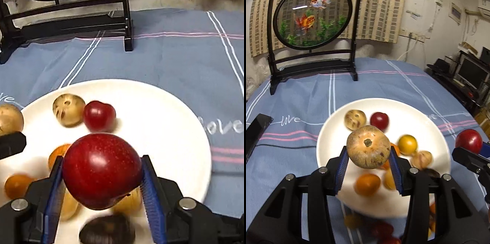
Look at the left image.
Side to side, the width of the red plum at [101, 170] is about 3.5 cm.
The camera is separated from the red plum at [101, 170] by 9.2 cm.
